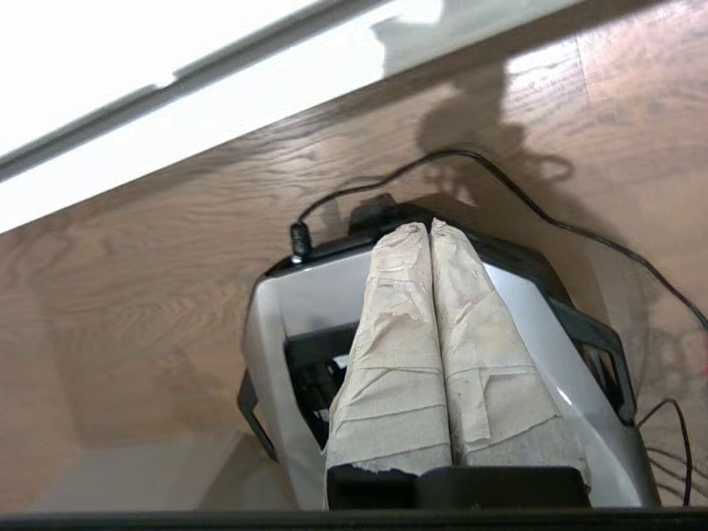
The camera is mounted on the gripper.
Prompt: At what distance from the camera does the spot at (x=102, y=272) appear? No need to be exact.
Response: 1.08 meters

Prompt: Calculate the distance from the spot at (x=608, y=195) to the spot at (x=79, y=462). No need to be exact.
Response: 1.50 meters

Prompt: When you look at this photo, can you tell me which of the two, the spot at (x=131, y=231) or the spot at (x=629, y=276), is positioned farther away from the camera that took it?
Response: the spot at (x=131, y=231)

